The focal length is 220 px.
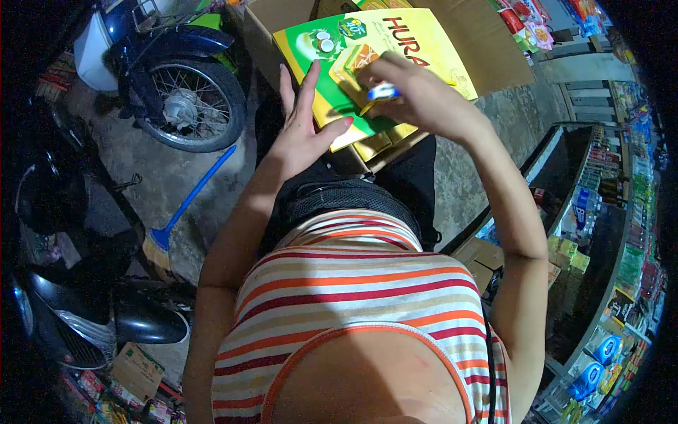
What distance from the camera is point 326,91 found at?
9.95 inches

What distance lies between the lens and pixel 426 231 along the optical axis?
1.648 feet

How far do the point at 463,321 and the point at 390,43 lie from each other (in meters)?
0.38

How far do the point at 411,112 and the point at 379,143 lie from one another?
15.2cm

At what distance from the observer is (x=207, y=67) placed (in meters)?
0.46

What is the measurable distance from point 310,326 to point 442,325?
0.357ft

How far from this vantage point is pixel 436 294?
169 millimetres

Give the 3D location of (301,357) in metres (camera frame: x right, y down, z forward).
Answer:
(-0.030, 0.102, 0.134)

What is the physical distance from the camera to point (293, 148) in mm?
238

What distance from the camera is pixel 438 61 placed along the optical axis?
26.7cm

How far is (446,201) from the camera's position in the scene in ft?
3.71

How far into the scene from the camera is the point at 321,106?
255mm

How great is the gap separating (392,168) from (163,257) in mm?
1227

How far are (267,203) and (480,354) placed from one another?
0.29 metres

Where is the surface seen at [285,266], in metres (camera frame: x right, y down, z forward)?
(-0.047, 0.041, 0.178)

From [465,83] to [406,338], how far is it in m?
0.40

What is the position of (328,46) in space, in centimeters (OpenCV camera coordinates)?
(-1.9, -24.1, 23.5)

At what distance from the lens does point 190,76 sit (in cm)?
46.6
